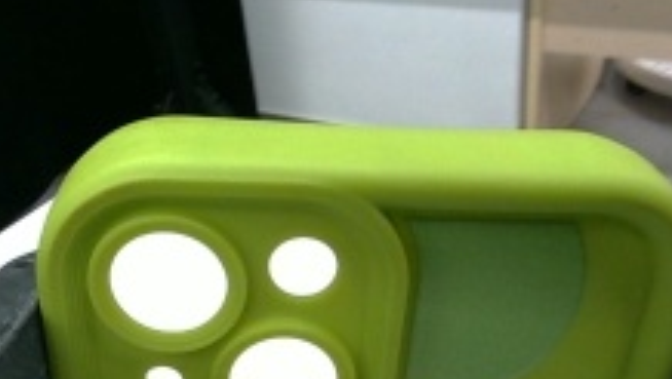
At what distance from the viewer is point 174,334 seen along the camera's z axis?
0.077 m

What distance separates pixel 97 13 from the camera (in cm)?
144.4

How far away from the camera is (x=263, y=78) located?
74.90 inches

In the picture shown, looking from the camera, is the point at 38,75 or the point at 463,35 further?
the point at 463,35

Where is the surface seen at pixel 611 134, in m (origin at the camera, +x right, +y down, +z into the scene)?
(0.705, -0.139, 1.775)

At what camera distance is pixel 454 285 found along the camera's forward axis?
0.079 m

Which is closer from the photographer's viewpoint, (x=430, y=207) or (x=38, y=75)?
(x=430, y=207)

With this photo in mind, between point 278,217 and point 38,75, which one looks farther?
point 38,75

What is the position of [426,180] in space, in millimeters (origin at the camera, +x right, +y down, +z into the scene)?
(10, -1, 72)

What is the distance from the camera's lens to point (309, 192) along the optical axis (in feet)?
0.234

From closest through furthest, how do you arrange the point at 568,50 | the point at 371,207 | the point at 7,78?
the point at 371,207 < the point at 7,78 < the point at 568,50

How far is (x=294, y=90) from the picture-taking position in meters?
1.866

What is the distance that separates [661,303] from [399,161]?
0.035 meters

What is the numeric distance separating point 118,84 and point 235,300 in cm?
156.4

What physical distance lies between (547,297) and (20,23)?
140.5cm

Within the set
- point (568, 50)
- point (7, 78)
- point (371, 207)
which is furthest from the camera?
point (568, 50)

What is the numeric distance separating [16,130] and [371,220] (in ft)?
4.604

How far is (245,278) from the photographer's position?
0.246ft

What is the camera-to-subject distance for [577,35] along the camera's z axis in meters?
1.407

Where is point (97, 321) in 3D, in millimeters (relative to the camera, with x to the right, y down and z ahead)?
(-28, 16, 76)

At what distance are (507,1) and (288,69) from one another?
0.632 meters

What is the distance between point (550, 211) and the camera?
0.246 ft

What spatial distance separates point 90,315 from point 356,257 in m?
0.032
